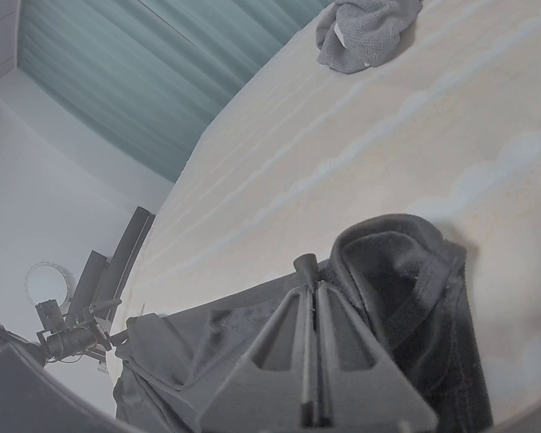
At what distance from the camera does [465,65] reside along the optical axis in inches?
3.44

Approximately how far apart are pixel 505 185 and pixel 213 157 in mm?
607

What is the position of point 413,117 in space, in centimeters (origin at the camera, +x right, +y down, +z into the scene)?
(9.3, -6.3, 11.4)

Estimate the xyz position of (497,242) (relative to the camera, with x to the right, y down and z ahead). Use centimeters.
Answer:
(8.7, 1.5, 5.8)

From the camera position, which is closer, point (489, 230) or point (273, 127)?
point (489, 230)

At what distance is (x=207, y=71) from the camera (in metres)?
1.34

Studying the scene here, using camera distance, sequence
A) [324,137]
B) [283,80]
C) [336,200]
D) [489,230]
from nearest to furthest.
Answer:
[489,230]
[336,200]
[324,137]
[283,80]

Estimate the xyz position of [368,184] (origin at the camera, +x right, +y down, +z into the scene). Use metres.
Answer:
(0.061, -0.019, 0.126)

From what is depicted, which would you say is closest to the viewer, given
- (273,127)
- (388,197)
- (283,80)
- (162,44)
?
(388,197)

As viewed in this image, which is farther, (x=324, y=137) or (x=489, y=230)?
(x=324, y=137)

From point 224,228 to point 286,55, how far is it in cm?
69.3

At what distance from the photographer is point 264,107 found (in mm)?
441

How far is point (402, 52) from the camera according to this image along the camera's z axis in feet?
0.48

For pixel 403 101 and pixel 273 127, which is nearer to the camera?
pixel 403 101

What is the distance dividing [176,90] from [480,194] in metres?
1.93

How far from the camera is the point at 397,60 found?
0.15 metres

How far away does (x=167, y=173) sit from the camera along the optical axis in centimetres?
242.5

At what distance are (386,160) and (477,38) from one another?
0.13 metres

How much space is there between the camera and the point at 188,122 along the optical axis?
1.76m

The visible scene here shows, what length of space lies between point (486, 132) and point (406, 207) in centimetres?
6.0

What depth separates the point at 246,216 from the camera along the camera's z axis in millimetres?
244

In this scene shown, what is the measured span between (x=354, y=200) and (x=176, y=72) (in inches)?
70.69

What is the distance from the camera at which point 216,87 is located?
56.56 inches
